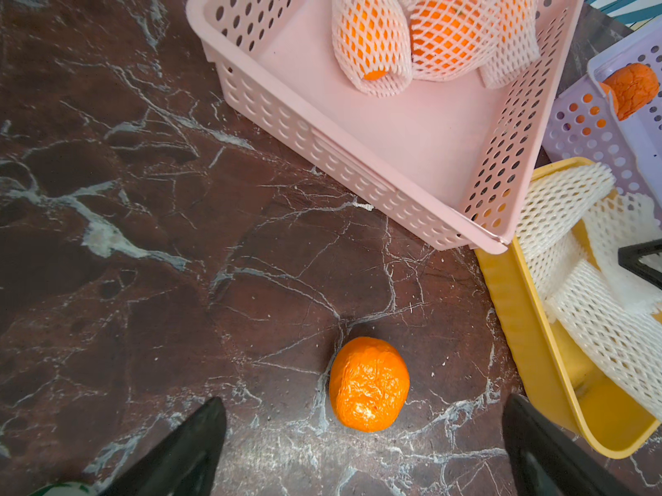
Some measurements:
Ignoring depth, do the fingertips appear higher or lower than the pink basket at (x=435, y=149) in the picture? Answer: lower
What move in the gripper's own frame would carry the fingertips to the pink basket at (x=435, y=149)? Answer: right 7.9 cm, then up 4.1 cm, then forward 25.4 cm
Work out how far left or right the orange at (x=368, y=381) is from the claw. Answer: right 0.4 cm
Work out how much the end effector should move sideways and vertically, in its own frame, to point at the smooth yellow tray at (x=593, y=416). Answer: right 23.1 cm, then down 17.9 cm
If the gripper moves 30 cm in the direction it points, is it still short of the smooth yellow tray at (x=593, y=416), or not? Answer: no
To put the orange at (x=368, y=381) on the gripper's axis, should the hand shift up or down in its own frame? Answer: down
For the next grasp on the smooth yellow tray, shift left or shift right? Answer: right
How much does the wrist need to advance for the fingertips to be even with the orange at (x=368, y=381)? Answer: about 7.7 cm
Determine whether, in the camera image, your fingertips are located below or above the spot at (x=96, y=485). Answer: above
